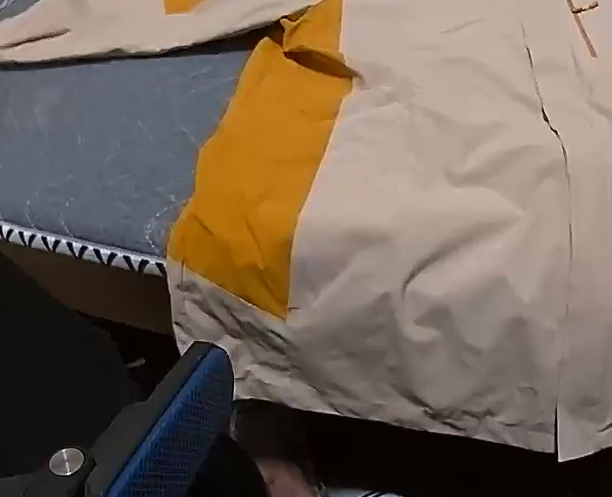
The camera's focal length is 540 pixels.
1. How long would a straight line from the spot at [503, 280] to the spot at [488, 10] be, in millimeters? Reply in plain English.
My estimate is 360mm.
2. How long would a straight line from the spot at [194, 225] to the spot at [597, 252] be, in millimeters? Reply in plain English.
My estimate is 302mm.
3. How long would a straight line from the spot at [570, 27] to the spot at [581, 180] be, in millimeters? Reply in plain English.
My estimate is 269mm.
